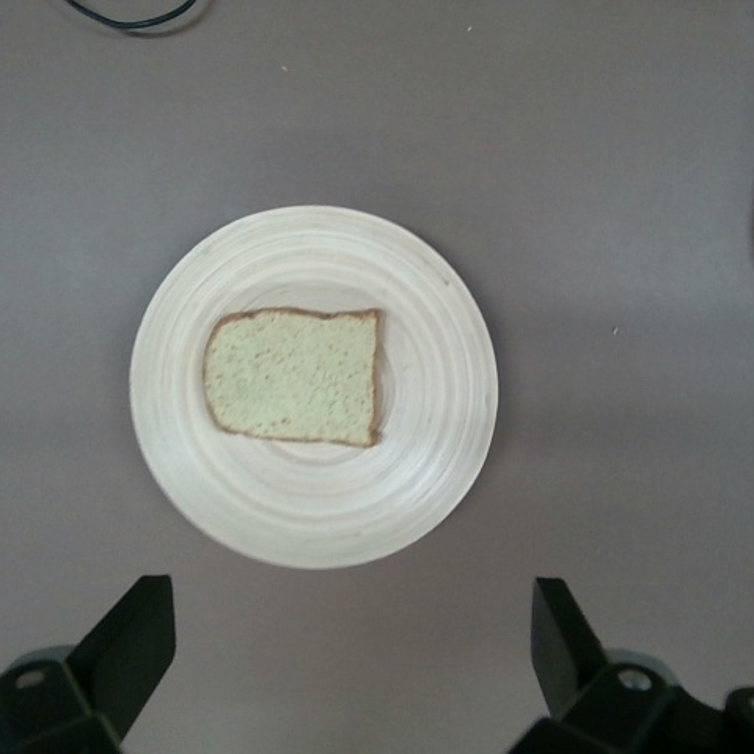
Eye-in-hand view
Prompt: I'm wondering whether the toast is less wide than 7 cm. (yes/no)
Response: no

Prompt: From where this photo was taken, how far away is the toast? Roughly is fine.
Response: 51 cm

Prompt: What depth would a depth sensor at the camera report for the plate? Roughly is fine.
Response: 53 cm

